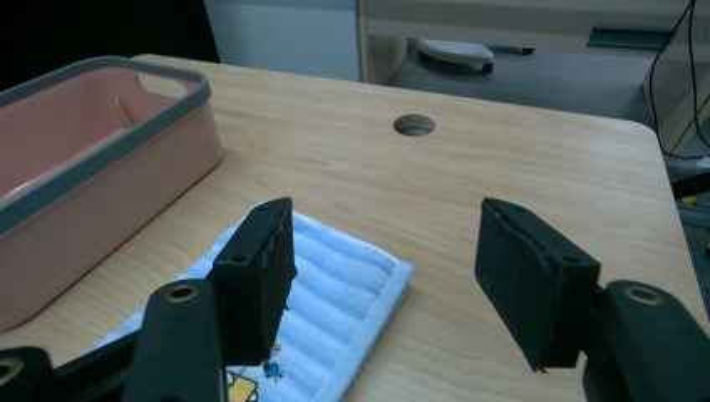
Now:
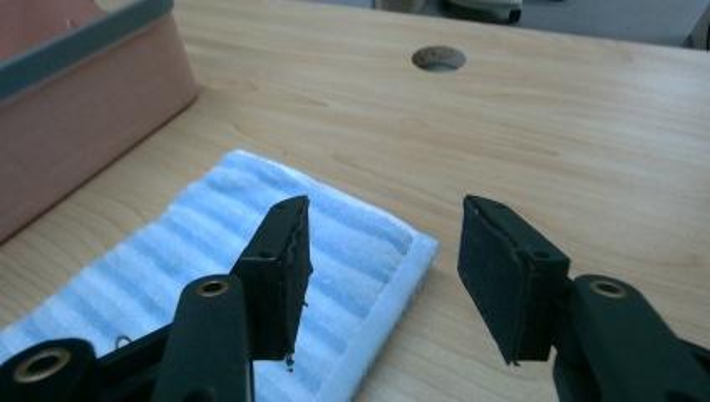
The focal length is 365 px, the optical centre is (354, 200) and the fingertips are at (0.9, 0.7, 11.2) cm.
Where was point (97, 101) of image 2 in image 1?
[156, 167]
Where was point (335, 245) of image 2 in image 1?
[340, 271]
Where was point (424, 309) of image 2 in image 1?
[406, 315]
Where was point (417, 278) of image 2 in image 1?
[399, 293]
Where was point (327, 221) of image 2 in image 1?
[333, 254]
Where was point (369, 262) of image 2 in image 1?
[365, 281]
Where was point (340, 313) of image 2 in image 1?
[345, 317]
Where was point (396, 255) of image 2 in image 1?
[384, 276]
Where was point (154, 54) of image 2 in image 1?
[196, 130]
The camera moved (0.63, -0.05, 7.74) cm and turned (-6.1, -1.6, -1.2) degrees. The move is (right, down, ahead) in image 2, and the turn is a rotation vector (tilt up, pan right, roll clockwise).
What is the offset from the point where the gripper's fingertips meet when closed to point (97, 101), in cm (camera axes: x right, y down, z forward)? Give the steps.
In image 1: (156, 167)
Lens distortion: small
Corrected for the turn = (156, 167) rotated by (6.1, 1.6, 1.2) degrees = (167, 124)
Shift in x = 167 - 97 = 70 px
Pixels from centre = 167 - 354 = -187 px
Depth = (focal length * move right - pixels from centre * move ahead) / shift = (365 * 0.63 - (-187) * 7.74) / 70 = (229.95 - (-1447.38)) / 70 = 1677.33 / 70 = 24.0 cm
Right of the camera = (x - centre x) * depth / focal length = (97 - 354) * 24.0 / 365 = -16.9 cm
Down from the camera = (y - centre y) * depth / focal length = (101 - 200) * 24.0 / 365 = -6.5 cm
From the fingertips = (right, down, depth) - fingertips = (-16.9, -6.5, 24.0) - (0.9, 0.7, 11.2) = (-17.8, -7.2, 12.8) cm
Between the fingers? no
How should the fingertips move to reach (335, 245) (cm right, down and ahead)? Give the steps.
In image 1: (340, 271)
Lens distortion: small
Corrected for the turn = (340, 271) rotated by (6.1, 1.6, 1.2) degrees = (349, 231)
Shift in x = 349 - 335 = 14 px
Pixels from centre = 349 - 354 = -5 px
Depth = (focal length * move right - pixels from centre * move ahead) / shift = (365 * 0.63 - (-5) * 7.74) / 14 = (229.95 - (-38.7)) / 14 = 268.65 / 14 = 19.2 cm
Right of the camera = (x - centre x) * depth / focal length = (335 - 354) * 19.2 / 365 = -1.0 cm
Down from the camera = (y - centre y) * depth / focal length = (245 - 200) * 19.2 / 365 = 2.4 cm
From the fingertips = (right, down, depth) - fingertips = (-1.0, 2.4, 19.2) - (0.9, 0.7, 11.2) = (-1.9, 1.7, 8.0) cm
Between the fingers? no
